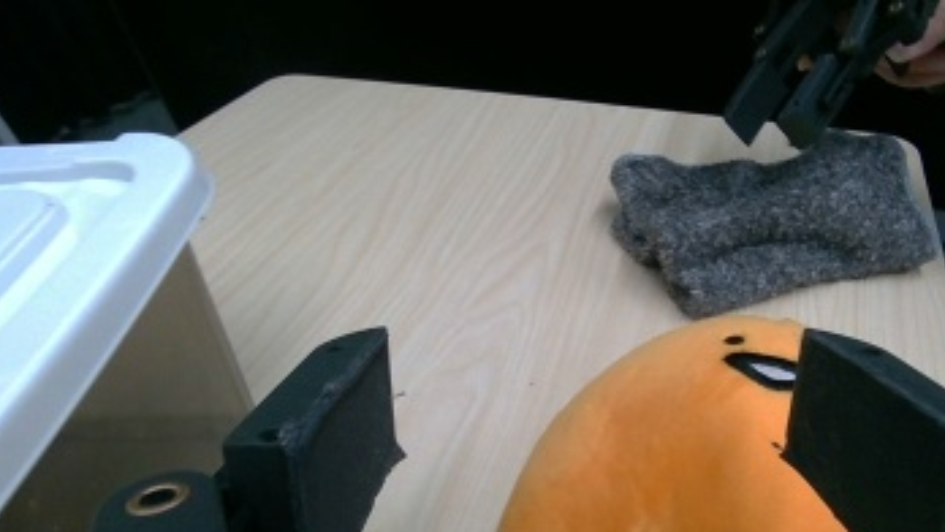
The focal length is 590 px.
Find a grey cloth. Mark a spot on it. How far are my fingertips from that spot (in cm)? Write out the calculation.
Where the fingertips would meet: pixel (590, 364), depth ≈ 11.4 cm
Grey cloth: pixel (750, 229), depth ≈ 32.5 cm
Ahead = object depth - fingertip depth = 32.5 - 11.4 = 21.1 cm
Right of the fingertips ≈ 10.6 cm
Down from the fingertips ≈ -6.1 cm
Total distance = √(ahead² + right² + down²) = √(21.1² + 10.6² + (-6.1)²) = 24.4 cm
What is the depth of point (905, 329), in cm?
31.0
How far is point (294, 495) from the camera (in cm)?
6.7
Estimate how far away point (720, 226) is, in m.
0.319
